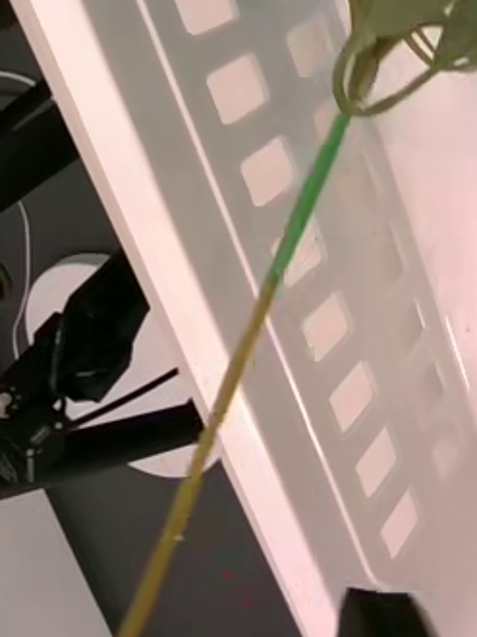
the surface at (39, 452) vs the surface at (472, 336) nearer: The surface at (472, 336)
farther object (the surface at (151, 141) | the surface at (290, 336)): The surface at (290, 336)
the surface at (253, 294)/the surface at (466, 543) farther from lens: The surface at (466, 543)
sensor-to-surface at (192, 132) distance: 0.199 metres
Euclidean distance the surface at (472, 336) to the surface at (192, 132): 0.140 metres
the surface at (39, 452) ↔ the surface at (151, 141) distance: 0.323 metres
